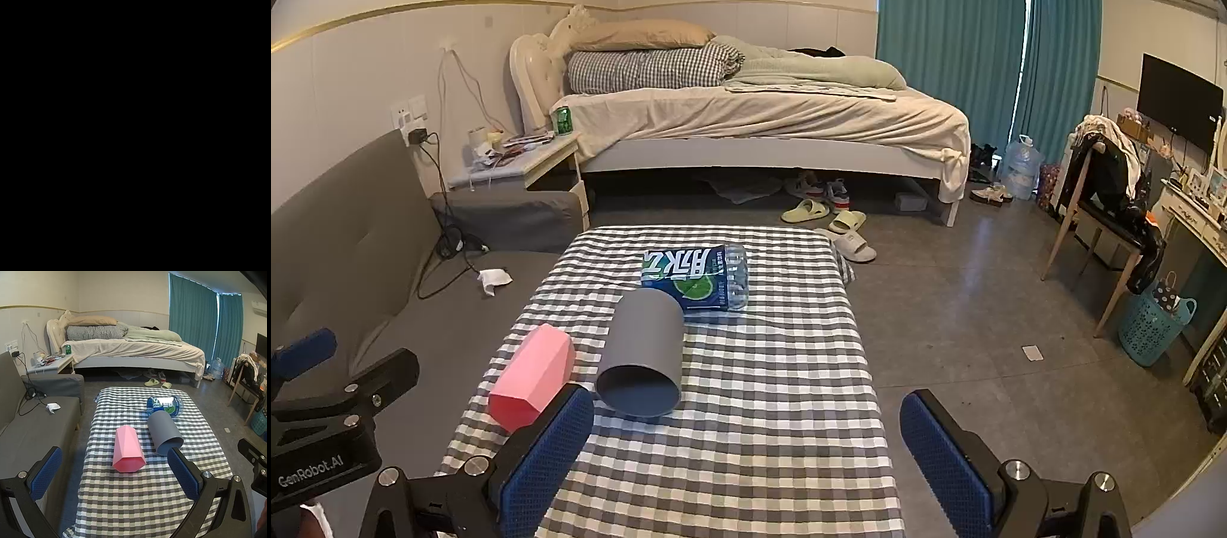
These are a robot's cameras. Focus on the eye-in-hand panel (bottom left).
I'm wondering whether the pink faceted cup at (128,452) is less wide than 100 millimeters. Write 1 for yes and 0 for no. 1
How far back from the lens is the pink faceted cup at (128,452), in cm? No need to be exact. Roughly 24 centimeters.
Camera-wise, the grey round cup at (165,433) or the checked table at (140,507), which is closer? That would be the checked table.
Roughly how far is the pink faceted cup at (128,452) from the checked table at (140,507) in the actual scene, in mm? Close to 122 millimeters.
